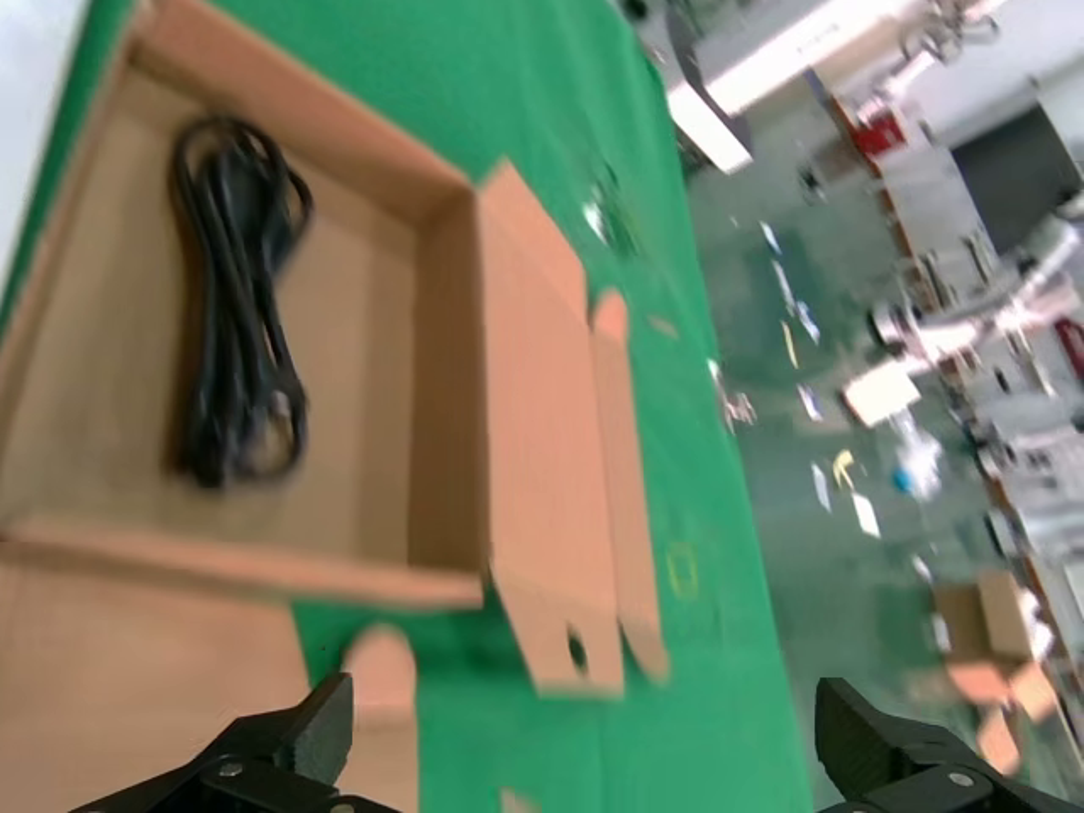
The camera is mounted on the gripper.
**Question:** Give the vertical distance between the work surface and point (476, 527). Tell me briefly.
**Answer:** Point (476, 527) is 1.7 inches above the work surface.

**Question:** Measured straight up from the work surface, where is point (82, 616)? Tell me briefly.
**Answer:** Measured up from the work surface, point (82, 616) is at 1.0 inches.

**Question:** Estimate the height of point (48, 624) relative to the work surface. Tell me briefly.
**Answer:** Relative to the work surface, the height of point (48, 624) is 1.2 inches.

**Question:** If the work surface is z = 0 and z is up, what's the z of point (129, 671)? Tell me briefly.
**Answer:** Measured up from the work surface, point (129, 671) is at 0.8 inches.

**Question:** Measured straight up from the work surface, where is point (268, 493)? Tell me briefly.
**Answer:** Relative to the work surface, the height of point (268, 493) is 0.0 inches.

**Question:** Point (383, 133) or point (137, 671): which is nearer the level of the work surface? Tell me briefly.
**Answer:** The one that's lower is point (137, 671).

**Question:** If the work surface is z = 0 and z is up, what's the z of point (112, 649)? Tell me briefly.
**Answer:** Point (112, 649) is 0.9 inches above the work surface.

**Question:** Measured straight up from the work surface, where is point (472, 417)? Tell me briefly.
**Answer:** Point (472, 417) is 1.6 inches above the work surface.

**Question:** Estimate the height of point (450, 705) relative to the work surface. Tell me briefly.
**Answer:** Point (450, 705) is 0.0 inches above the work surface.

